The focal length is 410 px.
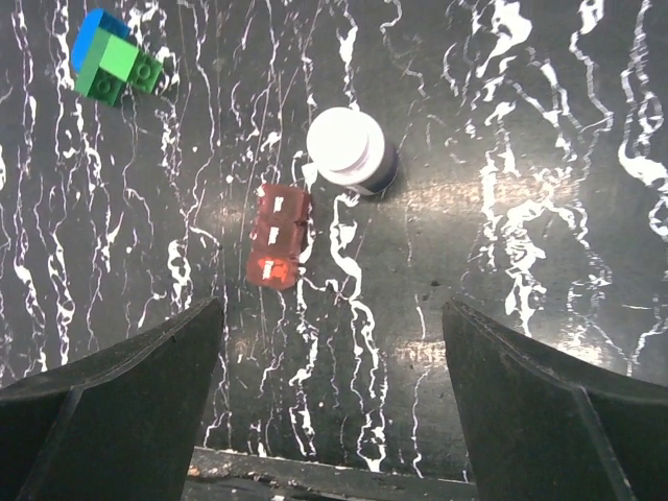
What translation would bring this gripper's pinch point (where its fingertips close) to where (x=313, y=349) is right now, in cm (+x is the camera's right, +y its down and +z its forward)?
(-1.7, 6.2, 20.7)

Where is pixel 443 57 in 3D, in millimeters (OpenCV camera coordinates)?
(85, -153, 317)

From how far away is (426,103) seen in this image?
1.056 feet

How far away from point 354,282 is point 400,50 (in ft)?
0.628

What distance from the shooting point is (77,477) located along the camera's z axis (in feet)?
0.223

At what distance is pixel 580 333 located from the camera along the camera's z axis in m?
0.291

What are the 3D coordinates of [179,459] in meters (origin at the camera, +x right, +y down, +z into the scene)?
(-0.042, 0.055, 0.110)

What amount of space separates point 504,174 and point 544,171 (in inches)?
1.07

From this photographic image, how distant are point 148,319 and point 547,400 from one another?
1.337 ft

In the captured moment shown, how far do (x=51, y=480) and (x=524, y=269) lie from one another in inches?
11.94

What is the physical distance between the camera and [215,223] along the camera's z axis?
385 mm

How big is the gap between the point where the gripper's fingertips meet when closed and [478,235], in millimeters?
200

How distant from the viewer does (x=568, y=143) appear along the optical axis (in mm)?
291

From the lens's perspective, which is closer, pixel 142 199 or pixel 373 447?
pixel 373 447

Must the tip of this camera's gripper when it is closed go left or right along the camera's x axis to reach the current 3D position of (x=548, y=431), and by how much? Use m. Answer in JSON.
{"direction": "right", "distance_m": 0.041}

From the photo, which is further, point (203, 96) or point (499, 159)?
point (203, 96)

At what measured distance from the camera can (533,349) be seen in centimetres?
9.6

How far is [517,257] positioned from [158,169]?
33.8 cm

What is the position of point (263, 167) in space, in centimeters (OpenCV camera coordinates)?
(-6.4, -7.8, 36.8)

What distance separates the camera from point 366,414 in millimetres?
342

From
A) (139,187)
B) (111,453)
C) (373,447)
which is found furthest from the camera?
(139,187)

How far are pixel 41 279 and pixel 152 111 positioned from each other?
0.234 meters

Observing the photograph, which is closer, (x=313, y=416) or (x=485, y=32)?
(x=485, y=32)

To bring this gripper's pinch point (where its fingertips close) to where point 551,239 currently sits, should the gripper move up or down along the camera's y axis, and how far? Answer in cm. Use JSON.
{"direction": "up", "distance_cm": 3.1}

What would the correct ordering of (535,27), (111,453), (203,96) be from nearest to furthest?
(111,453) → (535,27) → (203,96)

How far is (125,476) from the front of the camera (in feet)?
0.269

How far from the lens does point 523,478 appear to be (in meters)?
0.085
